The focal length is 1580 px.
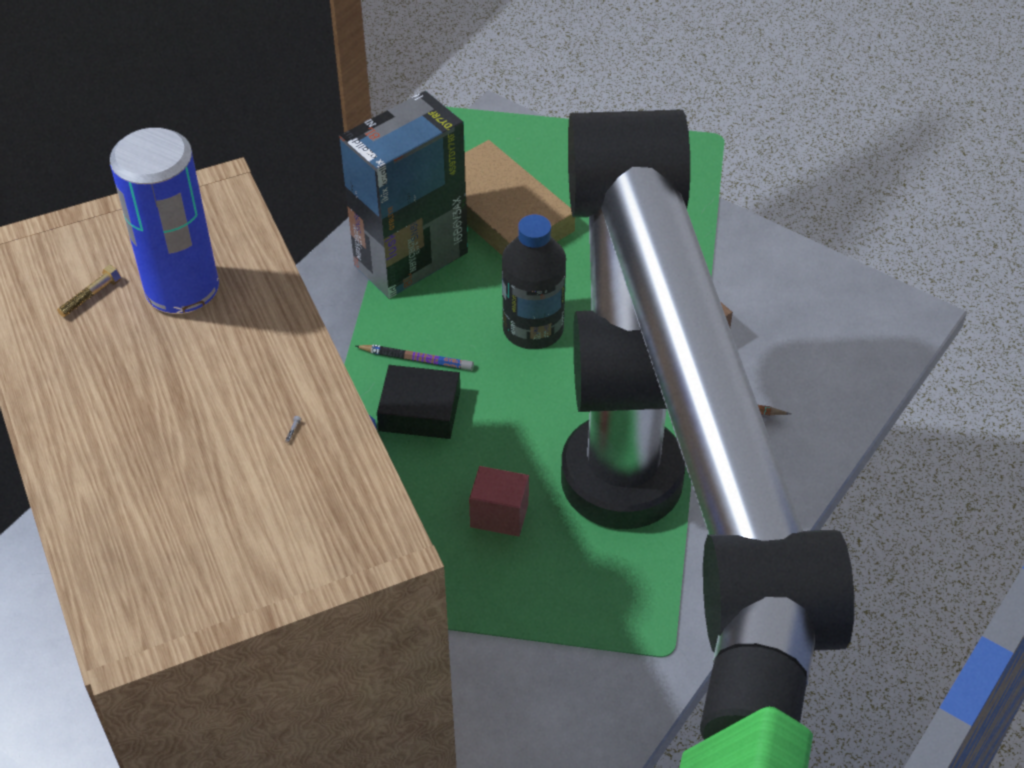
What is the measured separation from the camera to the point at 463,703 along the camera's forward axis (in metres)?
1.30

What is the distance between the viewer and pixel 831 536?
1.11 metres

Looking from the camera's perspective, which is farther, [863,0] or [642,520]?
[863,0]

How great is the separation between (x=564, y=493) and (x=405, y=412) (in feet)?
0.54

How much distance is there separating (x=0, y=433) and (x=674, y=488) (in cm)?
78.0

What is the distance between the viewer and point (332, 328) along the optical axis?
5.140 ft

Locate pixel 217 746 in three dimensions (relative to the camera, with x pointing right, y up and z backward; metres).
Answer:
(-0.192, -0.237, -1.034)

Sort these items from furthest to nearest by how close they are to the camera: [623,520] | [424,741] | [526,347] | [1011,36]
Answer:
[1011,36] → [526,347] → [623,520] → [424,741]

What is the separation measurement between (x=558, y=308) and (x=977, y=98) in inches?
69.55

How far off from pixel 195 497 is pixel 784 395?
0.68m

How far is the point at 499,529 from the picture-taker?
140.3 centimetres

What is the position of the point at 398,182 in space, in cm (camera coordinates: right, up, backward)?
(-10.6, 18.9, -148.5)

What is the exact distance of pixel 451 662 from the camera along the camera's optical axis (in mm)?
1328

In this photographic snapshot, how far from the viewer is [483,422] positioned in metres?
1.49

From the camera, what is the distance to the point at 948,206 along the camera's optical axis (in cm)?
281.4

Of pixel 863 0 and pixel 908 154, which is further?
pixel 863 0

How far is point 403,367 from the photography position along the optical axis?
1494 millimetres
